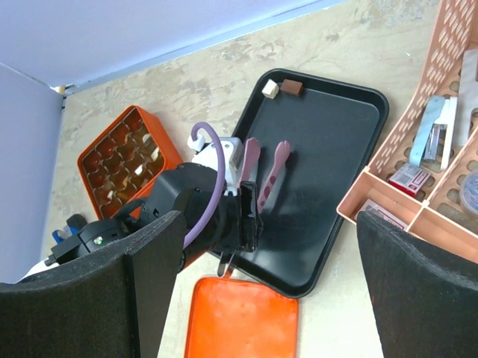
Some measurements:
> If this image were split down the middle into two tiles, which tile would lack the part of the black tray near (329, 122), left or right?
a. left
b. right
a. left
> Splitting the photo into two halves along a vertical line through the gripper, is the orange lid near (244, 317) missing from the left or right part?
a. right
b. left
a. right
> To centre the black tray near (329, 122) in a zoomed-in view, which direction should the image itself be dragged, left or right?
a. left
b. right
a. left
